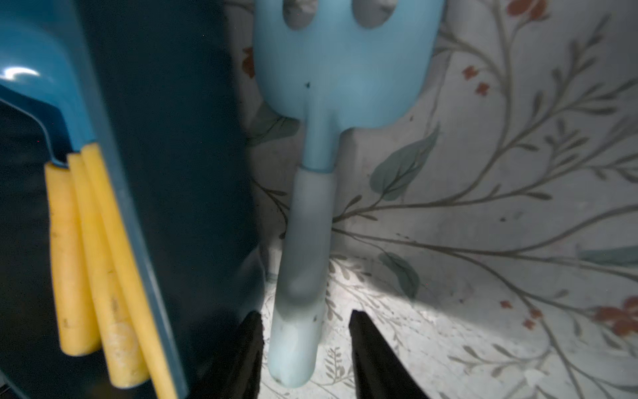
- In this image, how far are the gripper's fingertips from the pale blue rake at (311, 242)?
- 3.3 centimetres away.
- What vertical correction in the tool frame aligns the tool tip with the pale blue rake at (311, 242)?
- It's 3.0 centimetres up.
